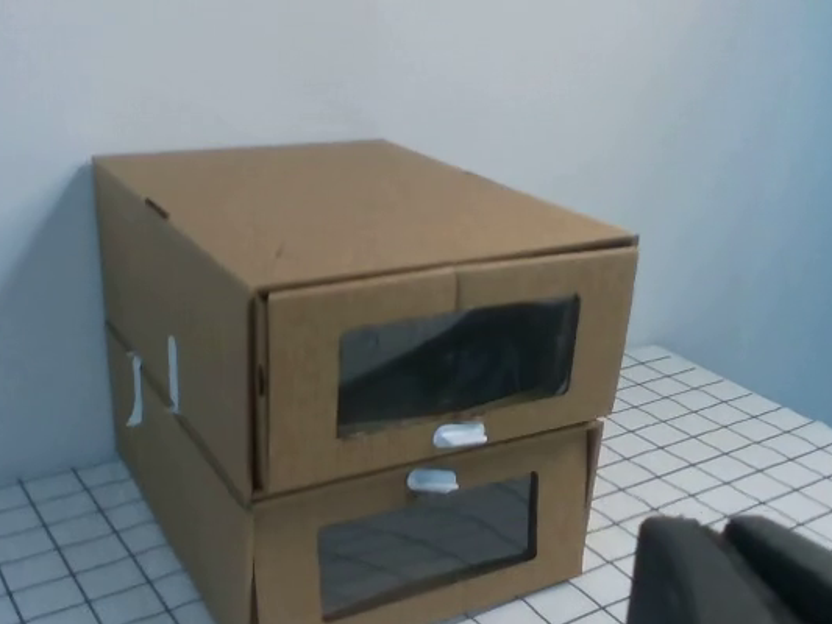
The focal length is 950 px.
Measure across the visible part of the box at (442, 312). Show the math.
True size ≈ 38.9 cm
Endpoints: (120, 333), (629, 301)
Apparent size = √((629 - 120)² + (333 - 301)²) = 510 px
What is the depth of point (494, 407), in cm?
61.8
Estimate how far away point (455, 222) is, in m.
0.64
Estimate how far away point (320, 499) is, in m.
0.59
